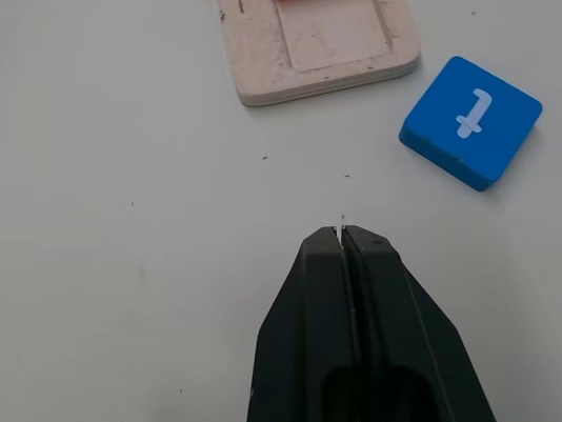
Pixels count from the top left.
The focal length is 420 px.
Point (162, 302) lies at roughly 12.1 cm from the camera.
From the look of it, point (448, 147) is 12.0 cm from the camera.
The camera sees point (255, 68) at a depth of 13.4 cm.
Along the camera's viewing axis, point (504, 264) is 11.6 cm out.
Relative to the camera, point (464, 151) sits at a depth of 11.9 cm.
From the lens, point (439, 57) is about 13.6 cm away.
Measured from the camera, point (233, 82) is 14.0 cm away.
